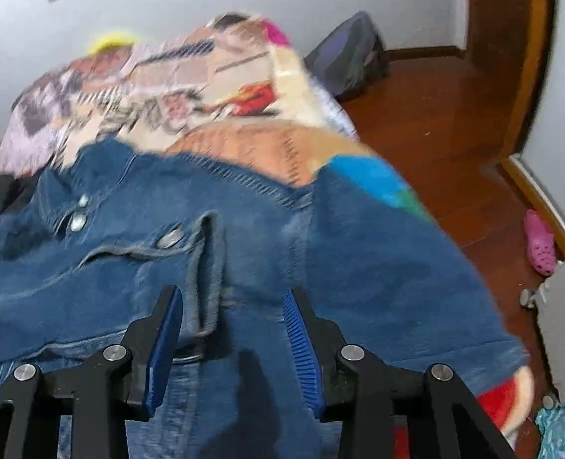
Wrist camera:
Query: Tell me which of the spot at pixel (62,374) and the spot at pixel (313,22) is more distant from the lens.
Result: The spot at pixel (313,22).
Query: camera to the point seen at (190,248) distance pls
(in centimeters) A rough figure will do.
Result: Approximately 19 centimeters.
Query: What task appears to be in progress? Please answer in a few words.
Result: Handling or folding a denim garment.
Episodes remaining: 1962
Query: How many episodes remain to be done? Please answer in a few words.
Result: 1962 episodes.
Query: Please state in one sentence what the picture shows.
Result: A blue denim garment lies on a colourful patterned cloth beneath two gripper fingers, with a reddish-brown floor visible to the right.
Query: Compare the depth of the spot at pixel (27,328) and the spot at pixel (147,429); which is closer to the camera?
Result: The spot at pixel (147,429).
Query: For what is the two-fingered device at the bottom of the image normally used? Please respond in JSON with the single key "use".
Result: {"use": "grasping and holding objects"}
